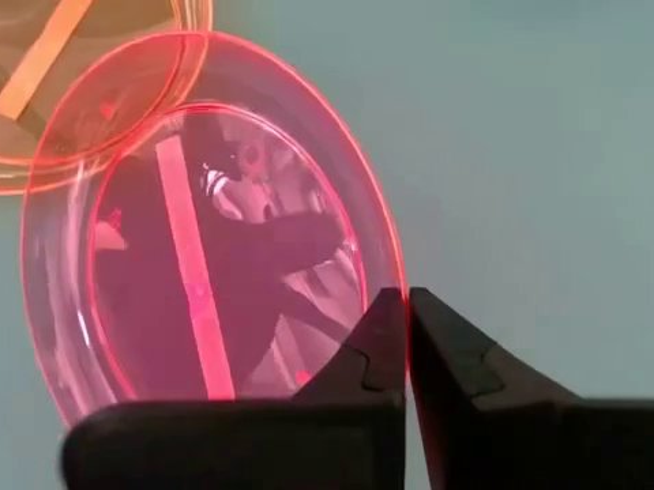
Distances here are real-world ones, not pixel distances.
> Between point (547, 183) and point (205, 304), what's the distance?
approximately 15.0cm
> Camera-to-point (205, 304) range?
approximately 16.9cm
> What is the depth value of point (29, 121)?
approximately 20.0cm
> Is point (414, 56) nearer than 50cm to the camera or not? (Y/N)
Y
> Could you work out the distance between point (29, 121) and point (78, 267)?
approximately 7.1cm
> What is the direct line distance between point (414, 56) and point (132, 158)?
approximately 13.1cm
